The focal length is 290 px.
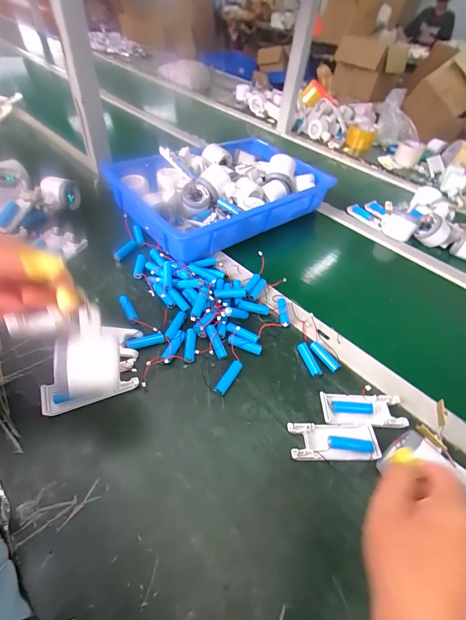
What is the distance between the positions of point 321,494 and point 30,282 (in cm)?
34.6

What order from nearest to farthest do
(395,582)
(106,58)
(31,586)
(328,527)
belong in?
(395,582) → (31,586) → (328,527) → (106,58)

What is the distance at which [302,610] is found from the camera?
0.249m

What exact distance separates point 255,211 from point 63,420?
0.430 m

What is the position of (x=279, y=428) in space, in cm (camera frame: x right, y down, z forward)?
(5.7, 14.6, 35.5)

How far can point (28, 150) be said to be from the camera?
0.793 meters

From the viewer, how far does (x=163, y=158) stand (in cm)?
63.0

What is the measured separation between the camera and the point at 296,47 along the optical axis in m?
0.861

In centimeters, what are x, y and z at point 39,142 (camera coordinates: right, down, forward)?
(-51.6, -44.5, 79.0)

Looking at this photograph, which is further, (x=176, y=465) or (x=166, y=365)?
(x=166, y=365)

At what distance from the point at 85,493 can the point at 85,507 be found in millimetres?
13

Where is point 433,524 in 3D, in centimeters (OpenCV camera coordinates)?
(13.1, 14.1, 18.9)

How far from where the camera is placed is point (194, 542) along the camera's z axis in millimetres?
275

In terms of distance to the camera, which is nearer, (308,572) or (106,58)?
(308,572)

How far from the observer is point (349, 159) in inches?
37.81

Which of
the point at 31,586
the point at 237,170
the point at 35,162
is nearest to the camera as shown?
the point at 31,586

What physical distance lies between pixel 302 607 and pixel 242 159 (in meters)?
0.739

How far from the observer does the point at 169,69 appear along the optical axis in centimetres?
136.5

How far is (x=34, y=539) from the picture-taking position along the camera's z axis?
0.860ft

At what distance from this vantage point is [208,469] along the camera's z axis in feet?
1.032

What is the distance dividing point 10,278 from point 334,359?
0.383 metres

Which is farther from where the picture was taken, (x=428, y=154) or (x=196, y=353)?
(x=428, y=154)

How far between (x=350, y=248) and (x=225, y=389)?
509 mm
